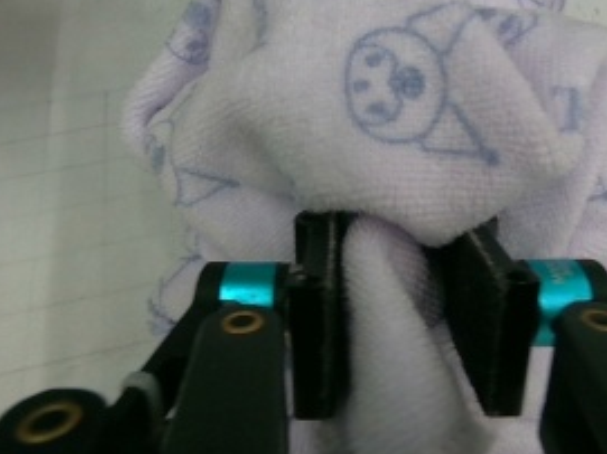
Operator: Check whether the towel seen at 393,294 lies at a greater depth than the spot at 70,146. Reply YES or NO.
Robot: NO
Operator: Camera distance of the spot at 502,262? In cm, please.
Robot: 7.7 centimetres
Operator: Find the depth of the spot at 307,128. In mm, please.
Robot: 88 millimetres
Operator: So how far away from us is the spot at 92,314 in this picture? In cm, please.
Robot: 16.0 centimetres
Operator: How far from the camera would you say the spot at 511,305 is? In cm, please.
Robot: 7.2 centimetres
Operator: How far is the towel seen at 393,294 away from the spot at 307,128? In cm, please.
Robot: 3.3 centimetres
